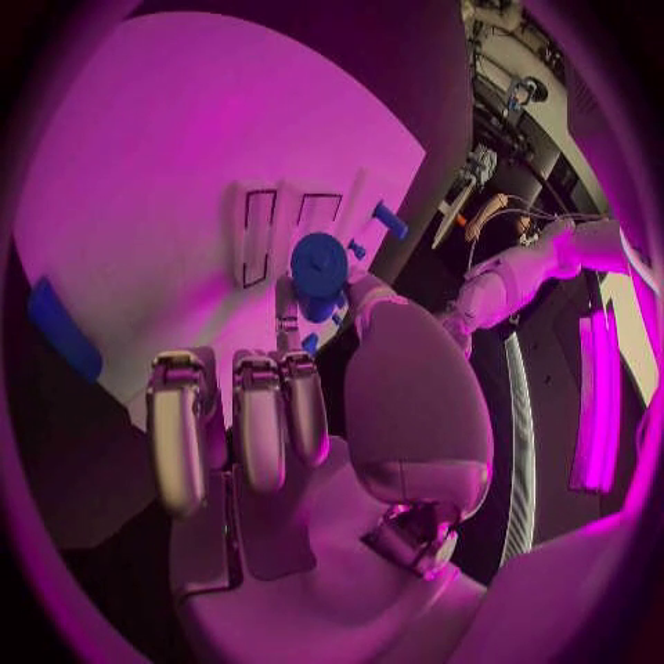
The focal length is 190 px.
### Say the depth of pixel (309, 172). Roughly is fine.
112 mm.

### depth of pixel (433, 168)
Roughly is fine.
275 mm.

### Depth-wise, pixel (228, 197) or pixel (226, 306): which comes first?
Pixel (228, 197).

